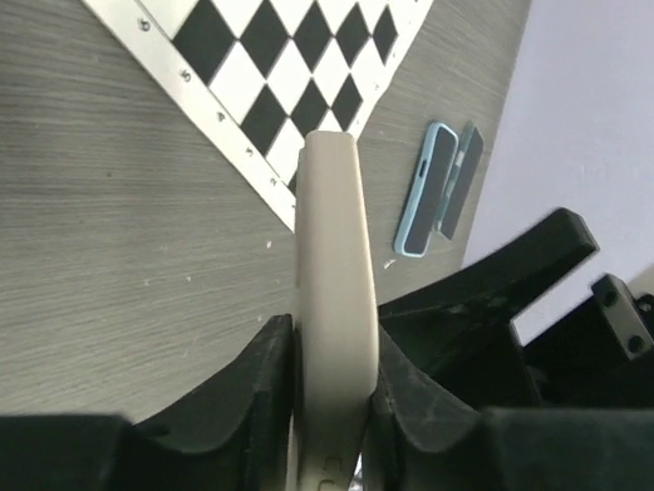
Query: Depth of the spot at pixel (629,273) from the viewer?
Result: approx. 77.3 centimeters
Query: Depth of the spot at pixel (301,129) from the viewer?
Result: approx. 40.6 centimeters
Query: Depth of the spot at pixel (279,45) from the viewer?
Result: approx. 36.2 centimeters
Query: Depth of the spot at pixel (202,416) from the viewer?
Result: approx. 7.9 centimeters
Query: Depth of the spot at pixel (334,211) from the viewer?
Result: approx. 12.8 centimeters
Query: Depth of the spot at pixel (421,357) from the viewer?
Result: approx. 22.0 centimeters
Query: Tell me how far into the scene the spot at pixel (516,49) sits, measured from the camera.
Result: approx. 79.0 centimeters
